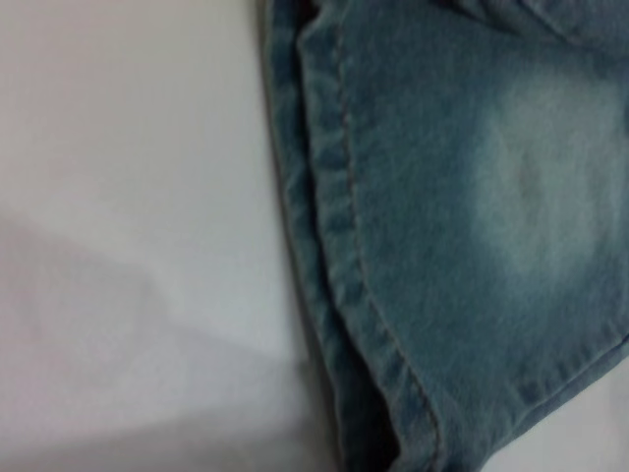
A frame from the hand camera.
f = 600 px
- Check if the surface at [546, 141] is closer to camera than the surface at [21, 394].
= no
- Say the depth of the surface at [315, 120]. (in meters)
= 0.165
- the surface at [229, 295] or the surface at [429, 79] nearer to camera
= surface at [229, 295]
- For the surface at [573, 194] and the surface at [157, 436], which is farther from the camera?
= surface at [573, 194]
